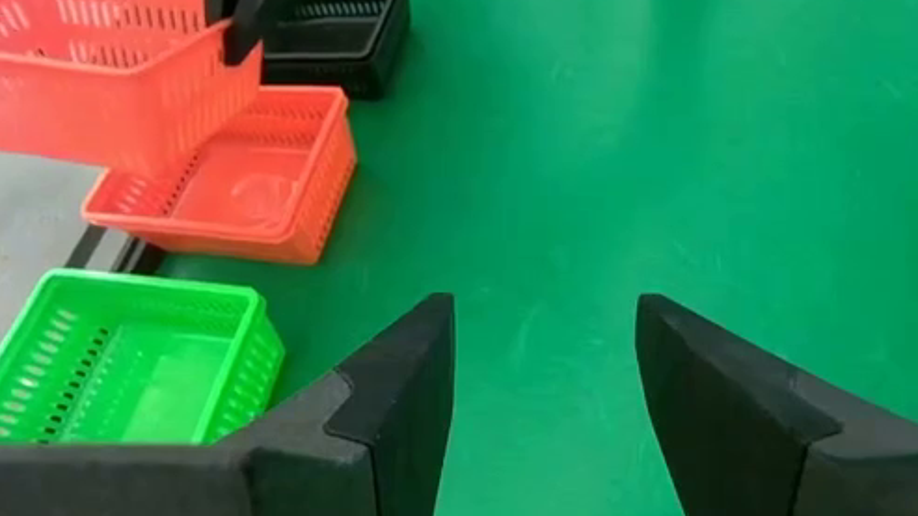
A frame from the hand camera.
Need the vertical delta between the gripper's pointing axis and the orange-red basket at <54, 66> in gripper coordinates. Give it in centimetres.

3.2 up

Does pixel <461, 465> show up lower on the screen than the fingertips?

yes

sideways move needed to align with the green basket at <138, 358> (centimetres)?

23.6 left

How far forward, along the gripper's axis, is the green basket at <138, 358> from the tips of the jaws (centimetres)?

23.1

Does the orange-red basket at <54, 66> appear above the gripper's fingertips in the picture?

yes

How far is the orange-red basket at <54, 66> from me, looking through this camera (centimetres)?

24.2

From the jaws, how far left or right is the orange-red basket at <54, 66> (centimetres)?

18.8 left

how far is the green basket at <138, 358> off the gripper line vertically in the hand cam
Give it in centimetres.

15.6 down

